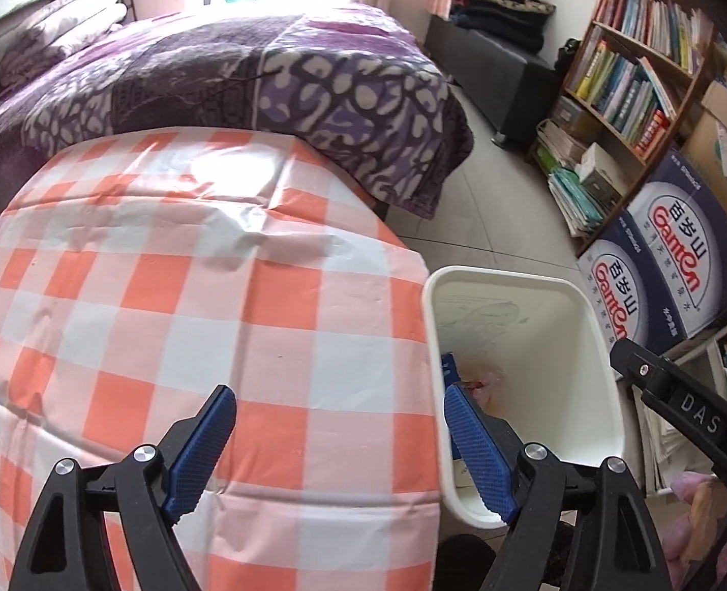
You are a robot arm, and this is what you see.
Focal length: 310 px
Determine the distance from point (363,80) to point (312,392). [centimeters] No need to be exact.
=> Estimated: 40 cm.
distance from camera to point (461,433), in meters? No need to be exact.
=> I'd estimate 0.10 m.
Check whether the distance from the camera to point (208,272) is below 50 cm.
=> Yes.
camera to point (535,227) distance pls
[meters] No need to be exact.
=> Roughly 0.80 m from the viewpoint.
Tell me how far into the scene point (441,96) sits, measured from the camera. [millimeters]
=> That's 402 mm.
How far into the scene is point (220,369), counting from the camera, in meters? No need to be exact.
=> Roughly 0.20 m.
